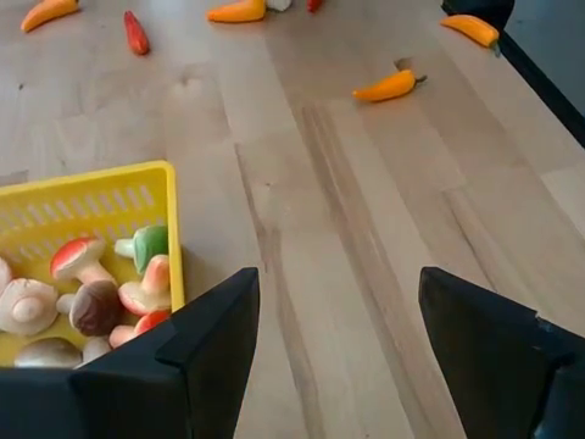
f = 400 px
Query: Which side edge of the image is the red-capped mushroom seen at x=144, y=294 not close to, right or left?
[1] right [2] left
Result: 1
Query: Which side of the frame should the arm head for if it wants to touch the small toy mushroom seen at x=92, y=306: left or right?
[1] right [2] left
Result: 2
